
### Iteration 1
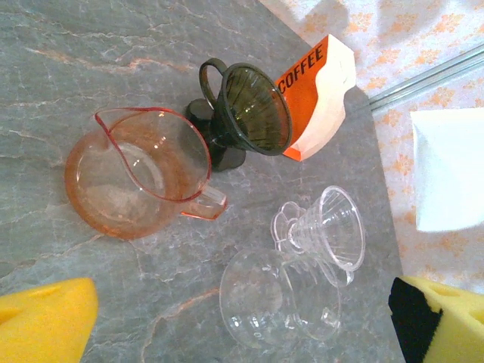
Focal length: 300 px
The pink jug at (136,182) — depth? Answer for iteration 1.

20 centimeters


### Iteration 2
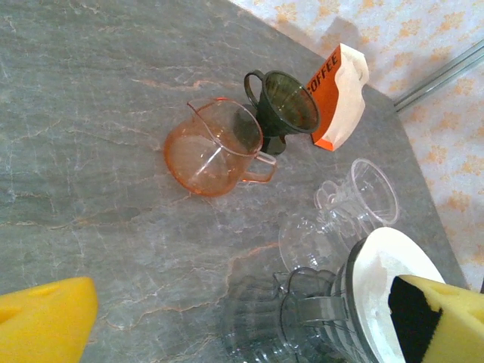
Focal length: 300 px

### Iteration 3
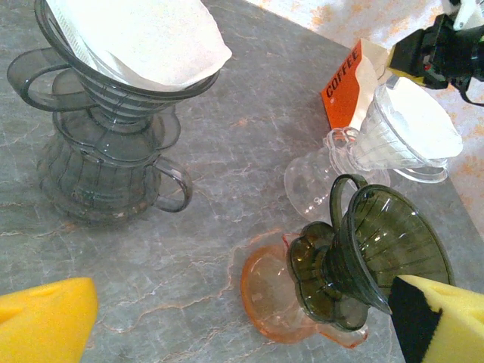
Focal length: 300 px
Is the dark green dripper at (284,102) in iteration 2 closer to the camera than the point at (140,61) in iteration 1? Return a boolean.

false

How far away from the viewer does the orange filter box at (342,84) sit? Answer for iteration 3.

52 centimeters

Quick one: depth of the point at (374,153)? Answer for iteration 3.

31 centimeters

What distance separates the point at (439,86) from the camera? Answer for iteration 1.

75 centimeters

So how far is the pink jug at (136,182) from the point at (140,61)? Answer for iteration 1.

19 centimeters

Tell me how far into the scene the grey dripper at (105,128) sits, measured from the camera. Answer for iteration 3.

22 centimeters

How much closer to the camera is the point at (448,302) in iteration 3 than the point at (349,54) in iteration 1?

35 centimeters

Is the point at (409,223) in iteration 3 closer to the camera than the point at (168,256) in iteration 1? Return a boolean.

true

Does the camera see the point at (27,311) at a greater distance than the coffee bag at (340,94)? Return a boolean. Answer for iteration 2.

false

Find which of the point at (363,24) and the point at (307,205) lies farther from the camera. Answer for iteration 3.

the point at (363,24)

